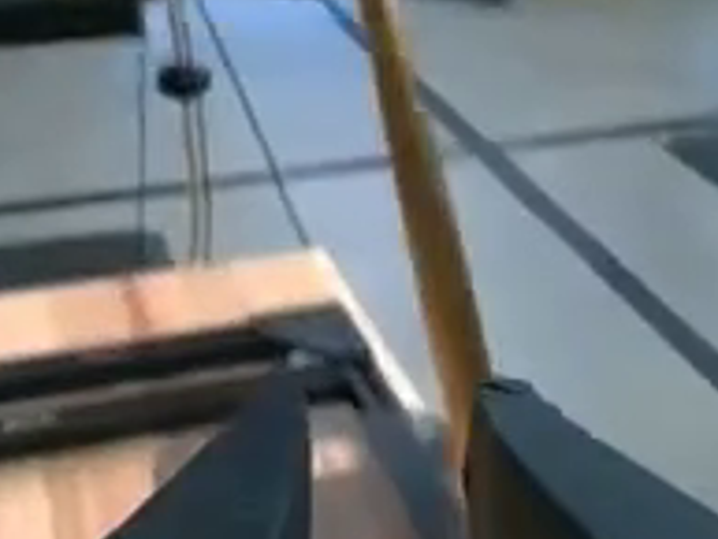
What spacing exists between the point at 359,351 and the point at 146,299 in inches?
6.21

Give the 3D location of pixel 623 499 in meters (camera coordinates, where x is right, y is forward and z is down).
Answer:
(0.018, 0.083, 0.015)

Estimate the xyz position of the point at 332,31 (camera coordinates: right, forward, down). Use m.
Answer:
(-0.087, 3.802, -0.756)

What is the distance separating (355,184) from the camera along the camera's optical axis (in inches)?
111.91

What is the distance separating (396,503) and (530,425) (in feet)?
1.760

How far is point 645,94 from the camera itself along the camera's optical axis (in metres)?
3.324

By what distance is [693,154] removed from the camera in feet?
9.798

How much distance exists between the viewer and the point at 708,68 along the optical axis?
348.5 cm

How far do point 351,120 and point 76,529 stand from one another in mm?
2622

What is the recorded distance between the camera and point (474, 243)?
2599 millimetres

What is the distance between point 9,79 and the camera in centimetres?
343.1

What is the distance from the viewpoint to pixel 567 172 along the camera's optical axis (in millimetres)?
2899

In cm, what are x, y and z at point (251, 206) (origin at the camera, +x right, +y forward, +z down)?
(-24.9, 273.7, -14.6)

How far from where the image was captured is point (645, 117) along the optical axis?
10.487ft

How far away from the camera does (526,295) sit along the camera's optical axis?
2.400 meters
